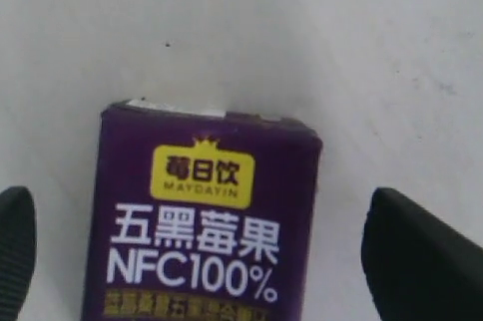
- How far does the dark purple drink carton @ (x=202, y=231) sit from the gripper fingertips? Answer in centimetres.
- 1.2cm
